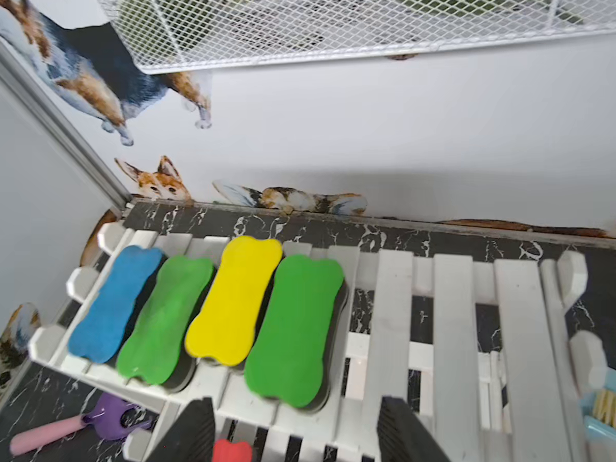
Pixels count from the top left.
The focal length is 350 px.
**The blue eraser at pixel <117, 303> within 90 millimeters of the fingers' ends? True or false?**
False

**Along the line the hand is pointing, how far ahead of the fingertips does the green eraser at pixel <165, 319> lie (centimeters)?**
8.9 centimeters

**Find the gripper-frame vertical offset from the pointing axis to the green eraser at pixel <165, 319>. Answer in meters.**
Down: 0.048 meters

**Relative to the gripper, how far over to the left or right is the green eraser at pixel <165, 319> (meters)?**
Left: 0.076 meters

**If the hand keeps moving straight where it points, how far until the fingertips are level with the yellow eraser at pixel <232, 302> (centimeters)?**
9.1 centimeters

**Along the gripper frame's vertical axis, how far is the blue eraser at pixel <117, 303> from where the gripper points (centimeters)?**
Down: 5.1 centimeters

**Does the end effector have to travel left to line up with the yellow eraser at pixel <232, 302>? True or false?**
True

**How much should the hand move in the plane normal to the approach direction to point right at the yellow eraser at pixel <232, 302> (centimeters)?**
Left: 3.7 centimeters and down: 3.8 centimeters

